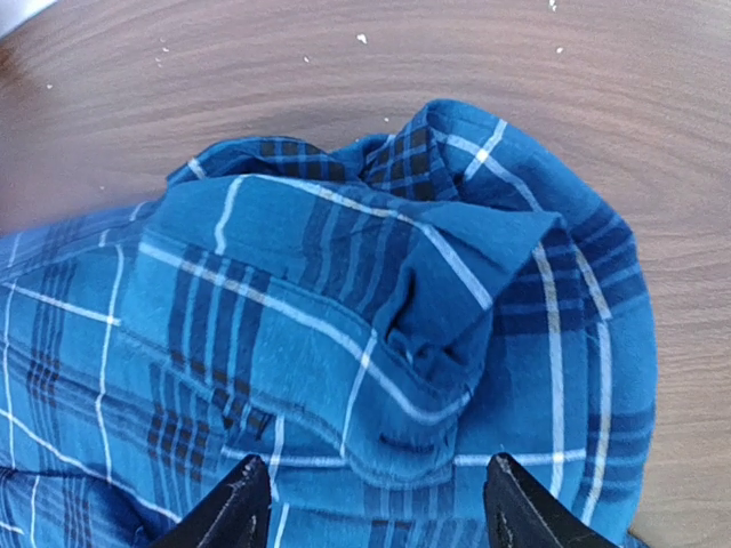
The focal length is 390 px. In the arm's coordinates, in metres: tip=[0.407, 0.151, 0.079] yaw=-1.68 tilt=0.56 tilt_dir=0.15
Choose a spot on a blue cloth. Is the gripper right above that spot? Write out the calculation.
Blue cloth: pixel (382, 313)
Where the gripper would land: (388, 451)
Offset right in the image: about 0.000 m
Offset up in the image: about 0.045 m
Image right, in the arm's axes = (cos(yaw), sin(yaw)) = (cos(-1.68), sin(-1.68)) = (-0.109, -0.994)
Image up, in the arm's axes = (-sin(yaw), cos(yaw)) = (0.994, -0.109)
Move = offset right * image right + offset up * image up = 0.000 * (-0.109, -0.994) + 0.045 * (0.994, -0.109) = (0.045, -0.005) m
Target = tip + move = (0.407, 0.151) + (0.045, -0.005) = (0.452, 0.146) m
Distance to move = sqrt(0.045^2 + (-0.005)^2) = 0.045 m
Lined up (within 0.02 m)? 0.045 >= 0.02, so no
